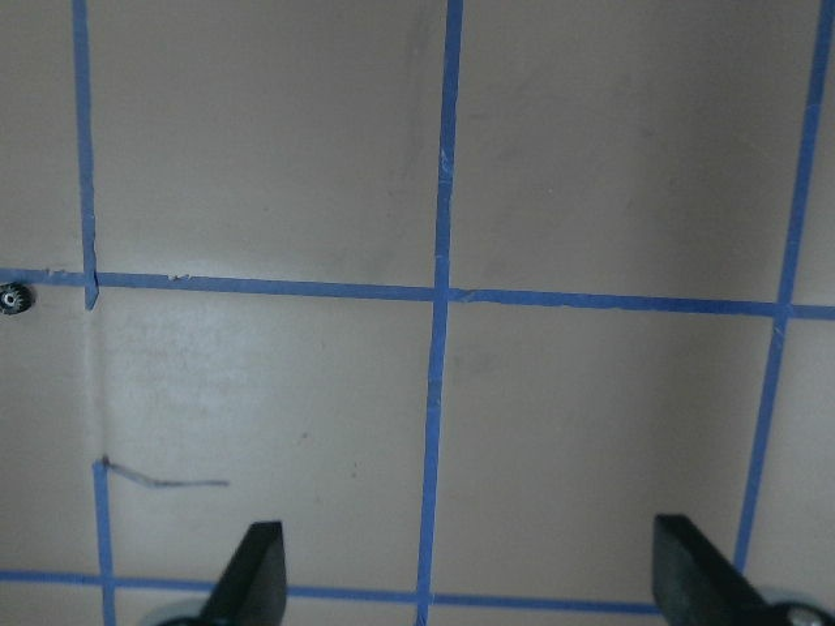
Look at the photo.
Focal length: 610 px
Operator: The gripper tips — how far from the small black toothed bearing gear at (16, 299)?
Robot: 39.9 cm
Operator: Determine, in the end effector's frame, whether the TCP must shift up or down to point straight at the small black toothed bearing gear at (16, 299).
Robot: up
